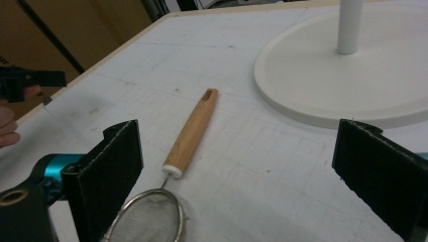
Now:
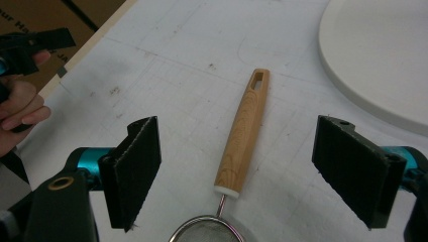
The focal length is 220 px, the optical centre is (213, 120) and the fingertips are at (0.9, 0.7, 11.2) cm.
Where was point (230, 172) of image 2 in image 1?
[176, 155]
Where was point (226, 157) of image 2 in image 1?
[174, 145]
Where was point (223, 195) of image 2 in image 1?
[168, 172]
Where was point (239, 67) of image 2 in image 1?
[198, 90]
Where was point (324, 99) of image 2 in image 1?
[254, 107]
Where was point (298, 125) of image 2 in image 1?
[234, 125]
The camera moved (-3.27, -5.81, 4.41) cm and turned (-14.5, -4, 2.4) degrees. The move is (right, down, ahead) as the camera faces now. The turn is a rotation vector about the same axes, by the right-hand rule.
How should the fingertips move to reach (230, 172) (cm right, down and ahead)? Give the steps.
Match in image 1: (176, 155)
Lens distortion: small
Without the rotation = (176, 155) rotated by (14.5, 4, -2.4) degrees = (192, 100)
Disparity in y = 100 - 172 = -72 px
Pixels from centre = 100 - 120 = -20 px
Depth = (focal length * move down - pixels from centre * move ahead) / disparity = (220 * (-5.81) - (-20) * 4.41) / (-72) = (-1278.2 - (-88.2)) / (-72) = -1190 / (-72) = 16.5 cm
Right of the camera = (x - centre x) * depth / focal length = (230 - 213) * 16.5 / 220 = 1.3 cm
Down from the camera = (y - centre y) * depth / focal length = (172 - 120) * 16.5 / 220 = 3.9 cm
Offset = (right, down, depth) - fingertips = (1.3, 3.9, 16.5) - (0.9, 0.7, 11.2) = (0.4, 3.2, 5.3) cm
If I closed now, would that point be between the fingertips? no
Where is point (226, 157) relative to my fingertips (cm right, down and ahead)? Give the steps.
Match in image 1: (174, 145)
Lens distortion: small
Without the rotation = (174, 145) rotated by (14.5, 4, -2.4) degrees = (190, 90)
Disparity in y = 90 - 157 = -67 px
Pixels from centre = 90 - 120 = -30 px
Depth = (focal length * move down - pixels from centre * move ahead) / disparity = (220 * (-5.81) - (-30) * 4.41) / (-67) = (-1278.2 - (-132.3)) / (-67) = -1145.9 / (-67) = 17.1 cm
Right of the camera = (x - centre x) * depth / focal length = (226 - 213) * 17.1 / 220 = 1.0 cm
Down from the camera = (y - centre y) * depth / focal length = (157 - 120) * 17.1 / 220 = 2.9 cm
Offset = (right, down, depth) - fingertips = (1.0, 2.9, 17.1) - (0.9, 0.7, 11.2) = (0.1, 2.2, 5.9) cm
If I closed now, would that point be between the fingertips? no
